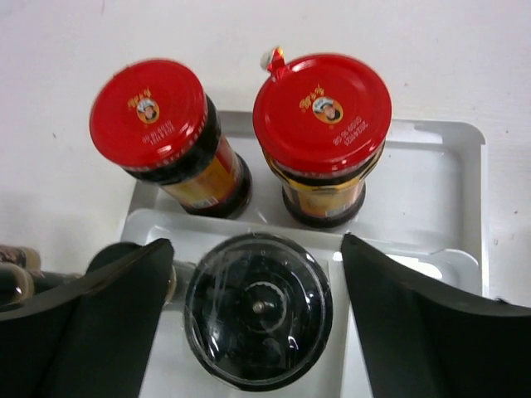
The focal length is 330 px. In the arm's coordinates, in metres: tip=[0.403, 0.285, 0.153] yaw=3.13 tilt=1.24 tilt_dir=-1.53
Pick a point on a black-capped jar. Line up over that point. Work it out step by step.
Black-capped jar: at (257, 327)
Where the gripper would land: (256, 244)
Error right in the picture ≈ 0.002 m
Error up in the picture ≈ -0.035 m
Picture right, in the arm's axes = (cos(yaw), sin(yaw)) = (cos(3.13), sin(3.13)) = (-1.000, 0.012)
Picture up, in the arm's axes = (-sin(yaw), cos(yaw)) = (-0.012, -1.000)
Move = error right × picture right + error up × picture up = 0.002 × (-1.000, 0.012) + (-0.035) × (-0.012, -1.000) = (-0.002, 0.035) m
New position = tip + move = (0.403, 0.285) + (-0.002, 0.035) = (0.401, 0.320) m
Distance to move = √((-0.002)² + 0.035²) = 0.035 m
Lined up to begin with (within 0.02 m)? 0.035 ≥ 0.02, so no
